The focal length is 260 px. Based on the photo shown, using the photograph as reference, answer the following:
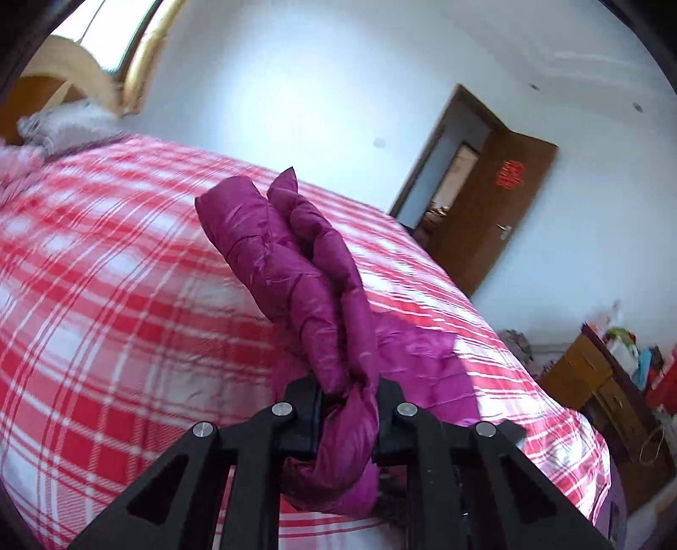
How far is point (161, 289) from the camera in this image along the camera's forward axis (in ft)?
0.967

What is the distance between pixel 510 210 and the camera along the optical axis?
2.004 metres

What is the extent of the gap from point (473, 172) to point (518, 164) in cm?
65.1

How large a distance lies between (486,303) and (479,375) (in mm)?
2142

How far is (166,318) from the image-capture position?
0.262 m

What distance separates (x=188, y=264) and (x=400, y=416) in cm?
40.4

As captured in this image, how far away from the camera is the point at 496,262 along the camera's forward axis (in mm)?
2123

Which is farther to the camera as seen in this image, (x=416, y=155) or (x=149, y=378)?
(x=416, y=155)

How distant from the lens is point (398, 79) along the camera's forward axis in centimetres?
173.3

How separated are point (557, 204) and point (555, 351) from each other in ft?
4.174

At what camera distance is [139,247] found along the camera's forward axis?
1.092ft

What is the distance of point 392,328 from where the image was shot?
375 millimetres

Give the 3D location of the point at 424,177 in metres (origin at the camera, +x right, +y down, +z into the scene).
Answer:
(1.392, -1.872, 3.893)

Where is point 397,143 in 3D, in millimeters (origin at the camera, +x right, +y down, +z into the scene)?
(534, -1370, 2123)

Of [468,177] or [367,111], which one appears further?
[468,177]

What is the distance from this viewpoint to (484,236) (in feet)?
7.450

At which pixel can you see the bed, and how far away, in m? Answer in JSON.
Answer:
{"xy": [127, 296], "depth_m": 0.250}

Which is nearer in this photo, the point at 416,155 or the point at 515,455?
the point at 515,455
